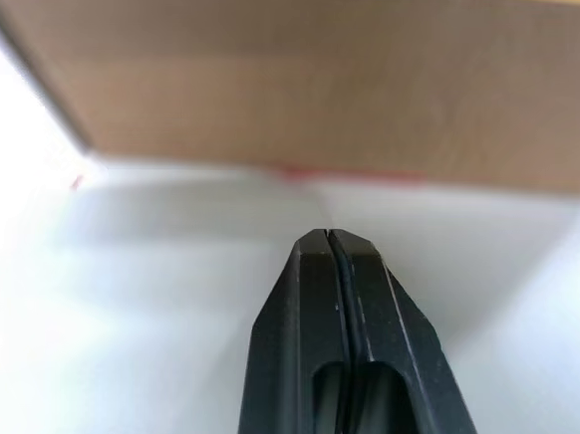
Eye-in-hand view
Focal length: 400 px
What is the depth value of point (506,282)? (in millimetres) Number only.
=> 100
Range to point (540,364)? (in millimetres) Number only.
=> 90
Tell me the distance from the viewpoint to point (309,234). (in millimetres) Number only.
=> 86
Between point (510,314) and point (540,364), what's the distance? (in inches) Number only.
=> 0.5
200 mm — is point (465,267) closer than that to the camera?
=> Yes.
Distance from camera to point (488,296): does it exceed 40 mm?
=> Yes.
